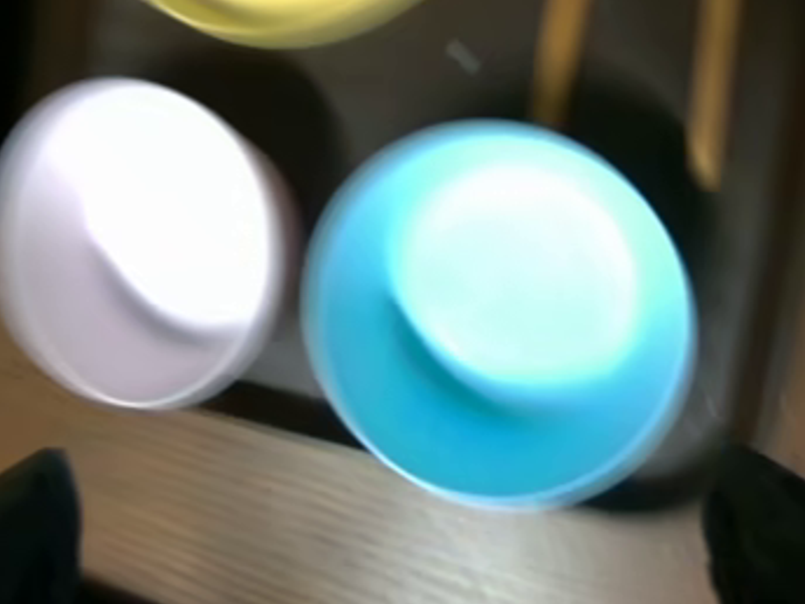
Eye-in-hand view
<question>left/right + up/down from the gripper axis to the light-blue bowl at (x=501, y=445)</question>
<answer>It's 1.7 inches to the right and 4.1 inches down in the gripper's frame.</answer>
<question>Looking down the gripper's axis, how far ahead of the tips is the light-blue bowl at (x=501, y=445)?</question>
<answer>5.4 inches along the approach axis.</answer>
